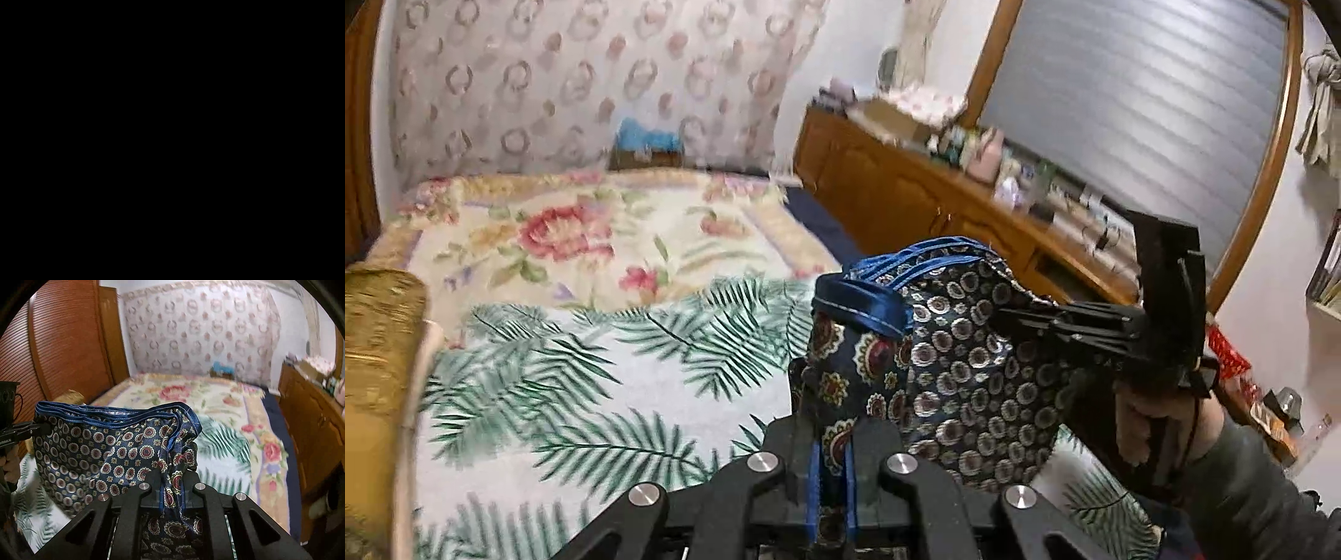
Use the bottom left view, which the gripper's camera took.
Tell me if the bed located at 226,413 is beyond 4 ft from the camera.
no
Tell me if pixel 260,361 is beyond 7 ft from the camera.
no
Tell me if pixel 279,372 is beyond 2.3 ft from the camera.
yes
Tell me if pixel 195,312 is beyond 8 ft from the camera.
no
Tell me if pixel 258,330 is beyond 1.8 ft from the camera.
yes
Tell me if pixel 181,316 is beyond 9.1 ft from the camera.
no
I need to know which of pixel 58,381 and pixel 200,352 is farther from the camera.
pixel 200,352
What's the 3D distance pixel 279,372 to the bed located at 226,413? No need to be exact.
5 ft
